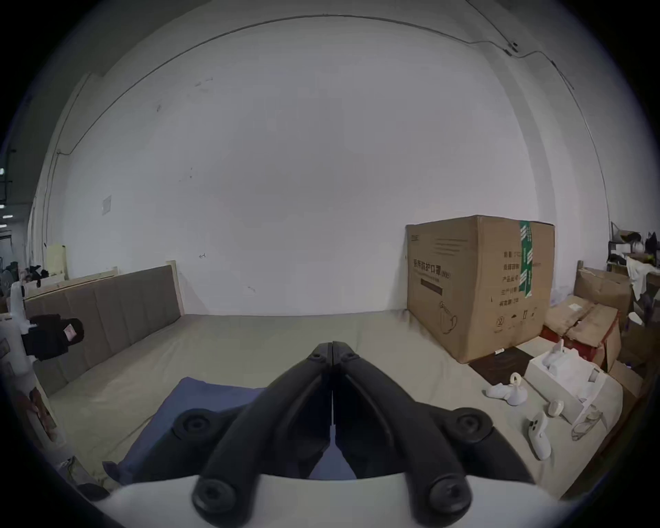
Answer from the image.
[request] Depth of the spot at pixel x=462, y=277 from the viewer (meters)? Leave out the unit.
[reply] 0.558
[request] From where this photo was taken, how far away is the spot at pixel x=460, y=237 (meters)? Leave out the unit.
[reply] 0.559
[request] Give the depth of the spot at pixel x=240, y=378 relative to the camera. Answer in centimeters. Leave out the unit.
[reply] 52.9
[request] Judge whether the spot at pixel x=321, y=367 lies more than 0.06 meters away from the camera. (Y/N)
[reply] Y
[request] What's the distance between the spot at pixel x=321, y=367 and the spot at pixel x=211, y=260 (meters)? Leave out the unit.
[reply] 1.260
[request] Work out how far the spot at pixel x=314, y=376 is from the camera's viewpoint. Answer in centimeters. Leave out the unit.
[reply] 7.7
